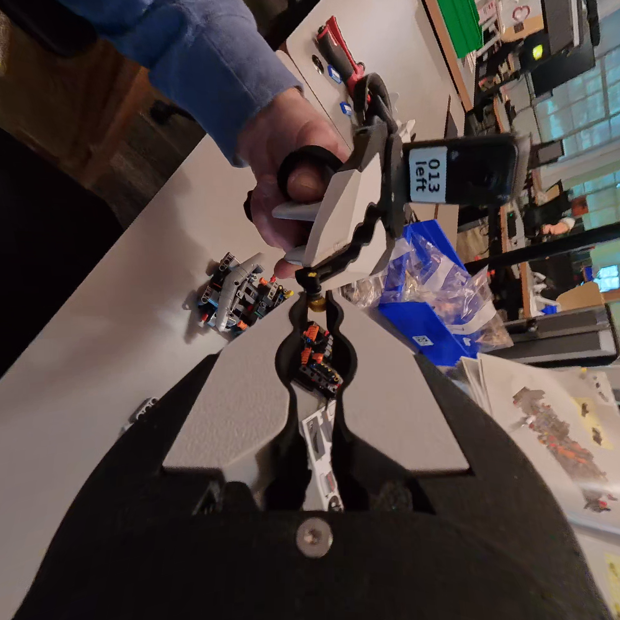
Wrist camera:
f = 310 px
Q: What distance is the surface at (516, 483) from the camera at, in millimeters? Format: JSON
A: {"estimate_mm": 58}
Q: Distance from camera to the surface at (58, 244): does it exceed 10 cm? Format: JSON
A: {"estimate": true}
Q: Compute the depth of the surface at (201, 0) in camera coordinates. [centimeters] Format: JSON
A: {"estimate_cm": 23.1}
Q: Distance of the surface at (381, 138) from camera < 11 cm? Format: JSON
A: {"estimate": false}
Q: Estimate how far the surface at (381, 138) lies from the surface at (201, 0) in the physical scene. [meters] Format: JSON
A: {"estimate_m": 0.166}
